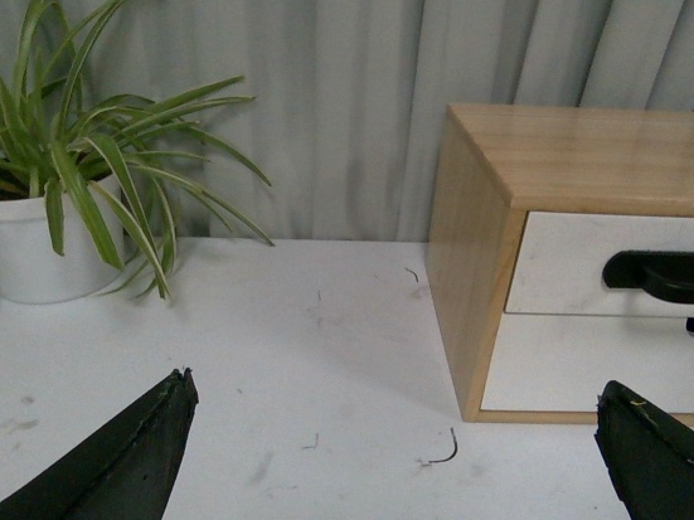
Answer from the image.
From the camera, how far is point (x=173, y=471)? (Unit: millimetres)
92
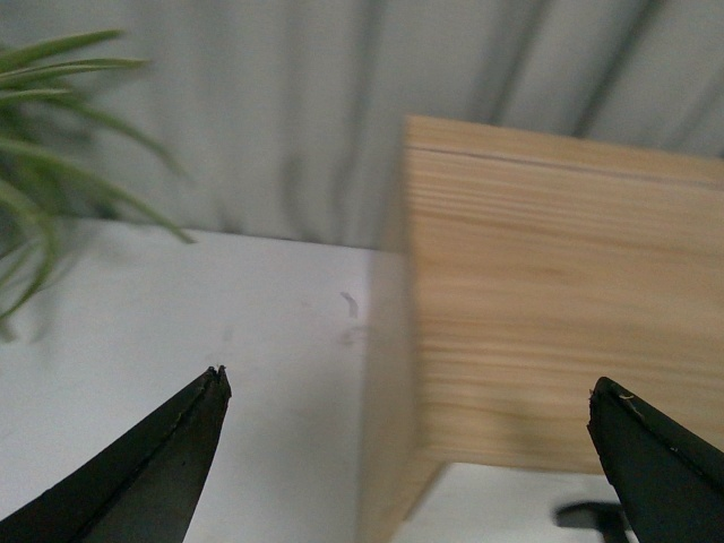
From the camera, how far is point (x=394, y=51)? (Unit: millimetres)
354
